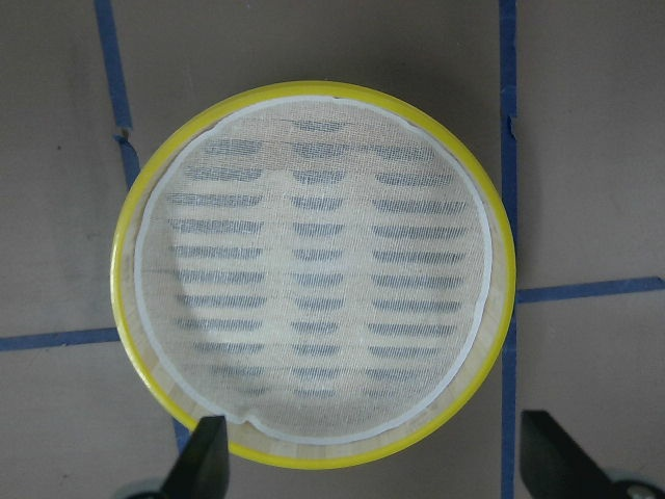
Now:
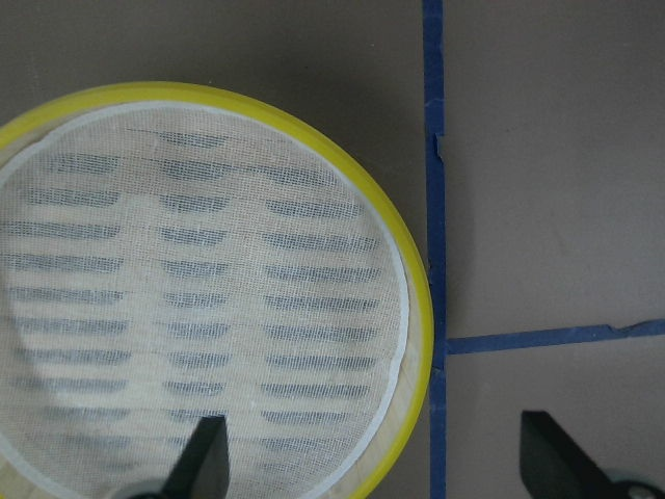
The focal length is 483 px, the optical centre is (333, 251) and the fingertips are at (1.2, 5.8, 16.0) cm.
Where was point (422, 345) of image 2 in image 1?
[506, 285]
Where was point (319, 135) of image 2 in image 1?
[424, 115]
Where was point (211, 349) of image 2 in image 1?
[329, 295]
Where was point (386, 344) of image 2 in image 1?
[470, 290]
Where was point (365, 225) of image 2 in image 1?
[456, 190]
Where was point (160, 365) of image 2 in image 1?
[289, 308]
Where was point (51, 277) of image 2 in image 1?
[208, 237]
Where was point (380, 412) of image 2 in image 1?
[467, 345]
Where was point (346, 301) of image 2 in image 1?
[438, 255]
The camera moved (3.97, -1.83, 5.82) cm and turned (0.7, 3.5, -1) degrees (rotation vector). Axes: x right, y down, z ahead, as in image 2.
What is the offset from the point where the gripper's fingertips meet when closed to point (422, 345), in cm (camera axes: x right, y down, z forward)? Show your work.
Same point in image 1: (506, 285)
Lens distortion: small
With the camera's turn undone = (506, 285) rotated by (-0.7, -3.5, 1) degrees = (473, 293)
Shift in y = 293 - 345 = -52 px
Pixels from centre = 293 - 251 = 42 px
Depth = (focal length · move down - pixels from centre · move ahead) / shift = (483 · (-1.83) - 42 · 5.82) / (-52) = (-883.89 - 244.44) / (-52) = -1128.33 / (-52) = 21.7 cm
Right of the camera = (x - centre x) · depth / focal length = (422 - 333) · 21.7 / 483 = 4.0 cm
Down from the camera = (y - centre y) · depth / focal length = (345 - 251) · 21.7 / 483 = 4.2 cm
From the fingertips = (right, down, depth) - fingertips = (4.0, 4.2, 21.7) - (1.2, 5.8, 16.0) = (2.8, -1.6, 5.7) cm
Between the fingers? no
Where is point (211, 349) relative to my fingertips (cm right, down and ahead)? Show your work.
Same point in image 1: (329, 295)
Lens distortion: small
With the camera's turn undone = (329, 295) rotated by (-0.7, -3.5, 1) degrees = (299, 301)
Shift in x = 299 - 211 = 88 px
Pixels from centre = 299 - 333 = -34 px
Depth = (focal length · move right - pixels from centre · move ahead) / shift = (483 · 3.97 - (-34) · 5.82) / 88 = (1917.51 - (-197.88)) / 88 = 2115.39 / 88 = 24.0 cm
Right of the camera = (x - centre x) · depth / focal length = (211 - 333) · 24.0 / 483 = -6.1 cm
Down from the camera = (y - centre y) · depth / focal length = (349 - 251) · 24.0 / 483 = 4.9 cm
From the fingertips = (right, down, depth) - fingertips = (-6.1, 4.9, 24.0) - (1.2, 5.8, 16.0) = (-7.3, -0.9, 8.0) cm
Between the fingers? no
